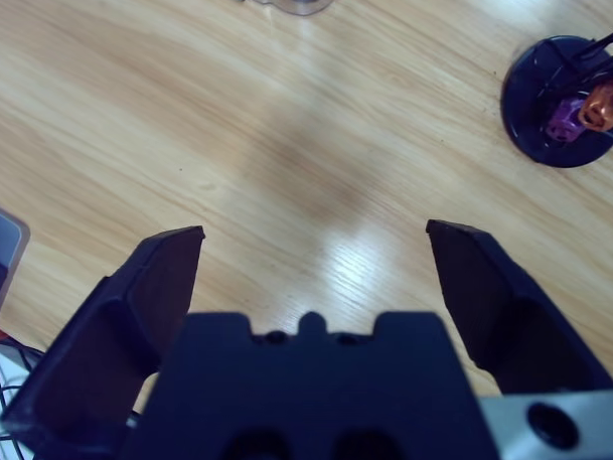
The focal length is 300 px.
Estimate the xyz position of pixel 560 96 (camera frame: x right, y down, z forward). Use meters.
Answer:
(0.198, -0.105, 0.230)

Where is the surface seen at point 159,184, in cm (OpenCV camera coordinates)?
(-13.3, -4.1, 27.4)

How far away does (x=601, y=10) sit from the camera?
250 mm

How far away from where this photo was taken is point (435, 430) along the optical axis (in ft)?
0.131

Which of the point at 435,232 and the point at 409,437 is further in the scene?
the point at 435,232

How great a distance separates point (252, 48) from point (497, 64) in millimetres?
212

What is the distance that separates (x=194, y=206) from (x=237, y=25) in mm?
161

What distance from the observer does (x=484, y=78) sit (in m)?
0.258

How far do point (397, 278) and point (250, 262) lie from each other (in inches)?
5.34

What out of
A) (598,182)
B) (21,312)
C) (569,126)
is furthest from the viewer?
(21,312)

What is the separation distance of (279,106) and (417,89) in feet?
0.394

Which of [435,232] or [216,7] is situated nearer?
[435,232]

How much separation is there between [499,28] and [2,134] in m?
0.458

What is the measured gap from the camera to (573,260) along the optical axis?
26.4 cm

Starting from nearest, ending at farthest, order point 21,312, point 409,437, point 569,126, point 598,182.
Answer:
point 409,437 < point 569,126 < point 598,182 < point 21,312

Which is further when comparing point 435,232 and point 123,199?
point 123,199

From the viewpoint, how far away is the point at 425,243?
0.268 m

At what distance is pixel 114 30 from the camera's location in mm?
269

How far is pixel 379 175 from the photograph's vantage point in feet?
0.874

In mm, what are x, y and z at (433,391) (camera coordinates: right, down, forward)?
(20, 25, 45)

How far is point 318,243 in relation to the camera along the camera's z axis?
0.272 metres

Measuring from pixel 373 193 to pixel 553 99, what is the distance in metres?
0.159

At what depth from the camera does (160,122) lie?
27.1 cm
